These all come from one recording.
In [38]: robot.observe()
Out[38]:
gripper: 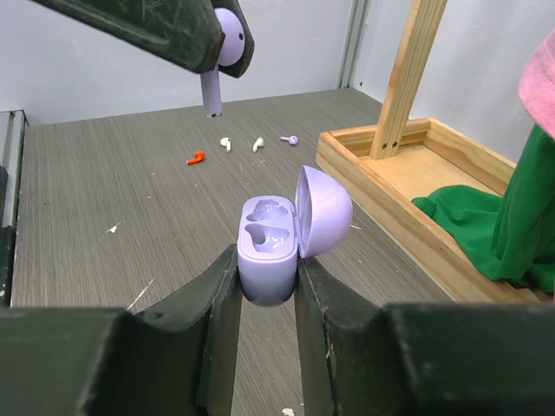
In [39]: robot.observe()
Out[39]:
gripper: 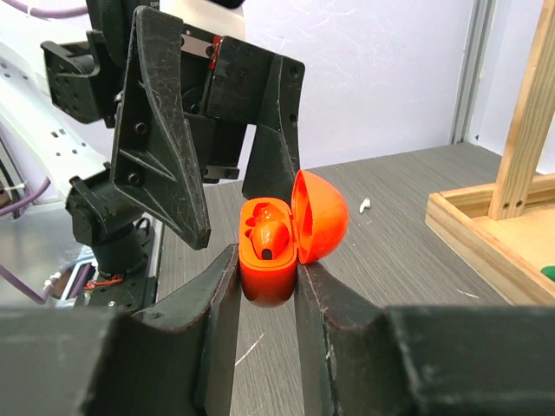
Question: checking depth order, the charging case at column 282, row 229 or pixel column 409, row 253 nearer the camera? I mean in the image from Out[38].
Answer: the charging case at column 282, row 229

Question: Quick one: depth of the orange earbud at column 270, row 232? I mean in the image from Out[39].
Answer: approximately 4.7 in

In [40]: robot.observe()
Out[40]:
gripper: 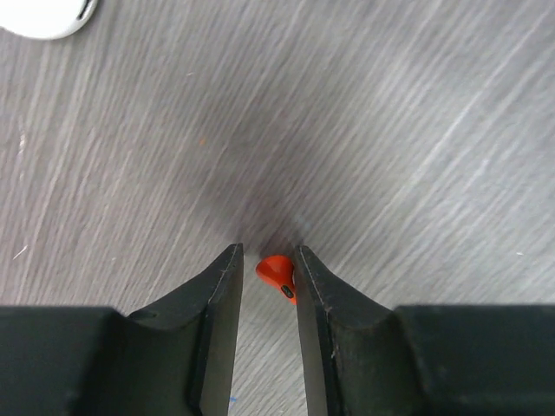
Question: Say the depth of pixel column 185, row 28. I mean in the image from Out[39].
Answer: approximately 7.7 in

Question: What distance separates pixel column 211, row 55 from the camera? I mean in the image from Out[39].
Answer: approximately 8.2 in

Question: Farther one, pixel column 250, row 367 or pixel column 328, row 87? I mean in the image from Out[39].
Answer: pixel column 328, row 87

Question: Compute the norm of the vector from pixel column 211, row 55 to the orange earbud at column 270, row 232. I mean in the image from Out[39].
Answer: approximately 5.6 in

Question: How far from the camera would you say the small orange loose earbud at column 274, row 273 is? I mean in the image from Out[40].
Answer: approximately 5.8 in

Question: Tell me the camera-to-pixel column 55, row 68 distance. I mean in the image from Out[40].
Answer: approximately 5.5 in

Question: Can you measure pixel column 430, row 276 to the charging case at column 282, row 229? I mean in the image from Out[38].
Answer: approximately 12.4 in

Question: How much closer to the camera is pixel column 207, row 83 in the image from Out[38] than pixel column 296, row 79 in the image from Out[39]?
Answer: 4.8 in

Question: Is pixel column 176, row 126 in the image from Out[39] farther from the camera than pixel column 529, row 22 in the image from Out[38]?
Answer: no

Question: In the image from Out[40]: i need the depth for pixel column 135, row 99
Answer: approximately 5.5 in

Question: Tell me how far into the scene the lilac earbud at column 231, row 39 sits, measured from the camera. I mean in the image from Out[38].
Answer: approximately 4.0 in

